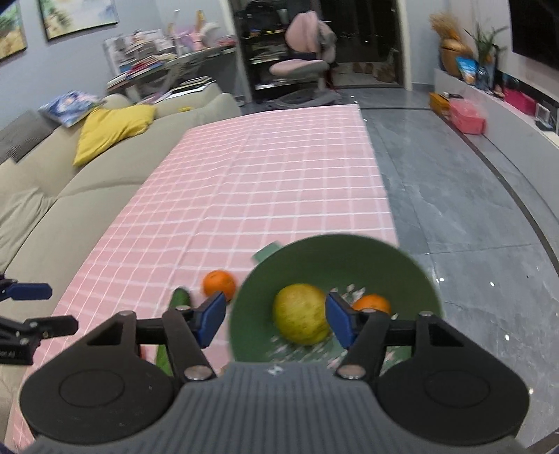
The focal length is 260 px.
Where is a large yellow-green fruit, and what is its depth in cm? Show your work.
Pixel: (299, 306)
Edge pixels: (296, 283), (304, 345)
Span in pixels = sqrt((304 - 296)^2 + (345 - 283)^2) = 63 px
Real span: about 6.6 cm
Distance = focal length * real span / span in pixels = 260 * 6.6 / 63 = 27.2 cm
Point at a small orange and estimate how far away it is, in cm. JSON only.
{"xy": [367, 301], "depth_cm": 26.5}
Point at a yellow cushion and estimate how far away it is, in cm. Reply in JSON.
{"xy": [107, 126], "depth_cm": 108.5}
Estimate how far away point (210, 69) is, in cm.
230.2
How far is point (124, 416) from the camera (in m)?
0.035
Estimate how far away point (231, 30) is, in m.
2.025
